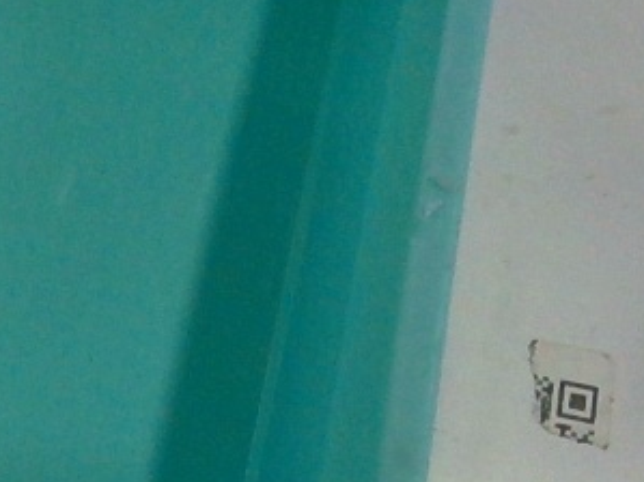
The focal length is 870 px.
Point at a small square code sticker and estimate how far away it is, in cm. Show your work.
Pixel: (576, 375)
Edge pixels: (571, 347), (571, 440)
Span in pixels = 440 - 347 = 93 px
Physical span ≈ 1.9 cm
Depth = focal length * physical span / span in pixels = 870 * 1.9 / 93 = 17.8 cm
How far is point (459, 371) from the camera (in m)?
0.17
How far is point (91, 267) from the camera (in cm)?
17.3
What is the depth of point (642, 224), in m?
0.19
